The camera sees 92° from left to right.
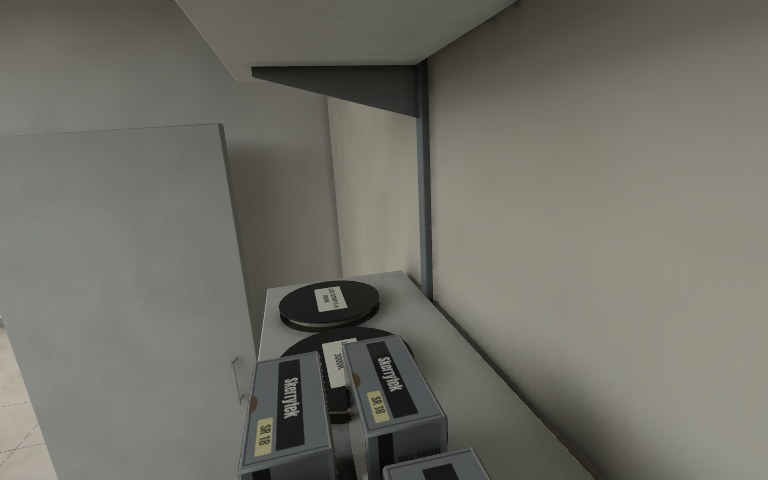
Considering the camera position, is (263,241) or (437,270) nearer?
(437,270)

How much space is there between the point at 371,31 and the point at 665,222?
0.28 metres

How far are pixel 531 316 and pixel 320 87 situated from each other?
0.38 meters

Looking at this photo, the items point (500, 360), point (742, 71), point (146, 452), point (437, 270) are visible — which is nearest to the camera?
point (742, 71)

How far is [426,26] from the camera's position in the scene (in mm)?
339

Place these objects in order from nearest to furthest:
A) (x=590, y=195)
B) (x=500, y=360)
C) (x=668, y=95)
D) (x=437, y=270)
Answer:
(x=668, y=95) → (x=590, y=195) → (x=500, y=360) → (x=437, y=270)

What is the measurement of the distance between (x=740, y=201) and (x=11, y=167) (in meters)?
1.91

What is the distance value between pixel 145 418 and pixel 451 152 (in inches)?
71.50

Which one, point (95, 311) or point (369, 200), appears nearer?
point (369, 200)

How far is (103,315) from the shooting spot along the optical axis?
58.27 inches

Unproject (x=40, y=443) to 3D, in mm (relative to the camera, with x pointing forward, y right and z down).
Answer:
(2674, -2464, 1460)

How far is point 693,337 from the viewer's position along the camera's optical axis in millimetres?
199

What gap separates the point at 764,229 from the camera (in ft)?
0.54

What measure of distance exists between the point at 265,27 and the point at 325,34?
0.06 meters

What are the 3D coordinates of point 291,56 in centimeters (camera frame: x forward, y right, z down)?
(42.3, -10.5, -20.8)

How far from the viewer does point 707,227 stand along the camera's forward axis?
186mm

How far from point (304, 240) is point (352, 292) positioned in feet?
4.11

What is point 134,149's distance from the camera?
1312mm

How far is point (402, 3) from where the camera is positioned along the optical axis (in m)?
0.28

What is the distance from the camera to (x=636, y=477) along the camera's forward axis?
0.25m

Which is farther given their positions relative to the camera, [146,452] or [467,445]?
[146,452]

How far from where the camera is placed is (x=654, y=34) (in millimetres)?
201

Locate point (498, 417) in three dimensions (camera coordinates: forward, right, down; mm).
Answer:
(327, 101, 156)
